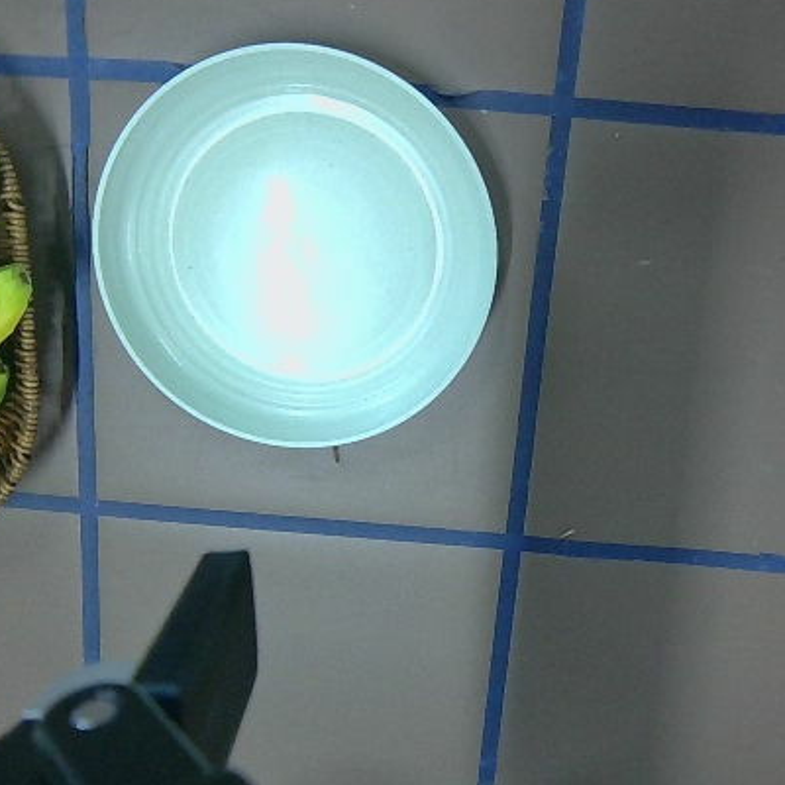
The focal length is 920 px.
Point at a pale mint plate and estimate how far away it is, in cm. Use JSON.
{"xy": [295, 240], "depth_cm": 46.0}
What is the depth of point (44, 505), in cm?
51.0
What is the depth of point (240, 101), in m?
0.437
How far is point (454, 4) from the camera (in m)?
0.435
